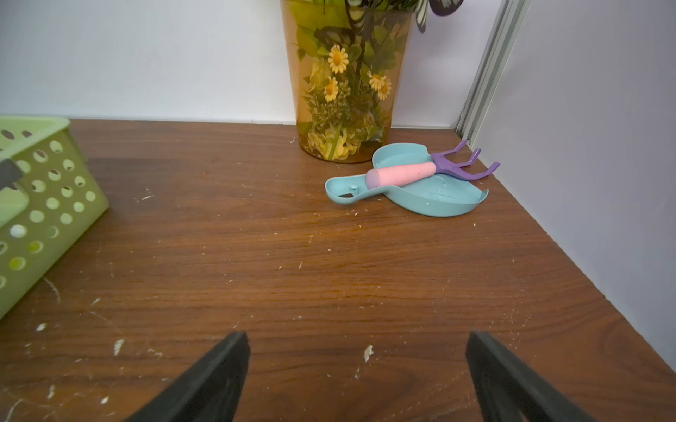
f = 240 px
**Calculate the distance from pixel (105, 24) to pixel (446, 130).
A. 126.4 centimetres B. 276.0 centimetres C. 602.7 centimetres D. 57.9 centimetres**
D.

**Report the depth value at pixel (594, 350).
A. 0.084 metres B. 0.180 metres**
B.

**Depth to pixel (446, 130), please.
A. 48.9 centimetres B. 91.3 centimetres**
A.

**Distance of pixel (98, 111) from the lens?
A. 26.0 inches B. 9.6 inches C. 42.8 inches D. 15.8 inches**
D.

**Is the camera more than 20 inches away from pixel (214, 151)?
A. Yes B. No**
B.

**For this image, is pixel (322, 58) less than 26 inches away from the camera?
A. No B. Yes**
B.

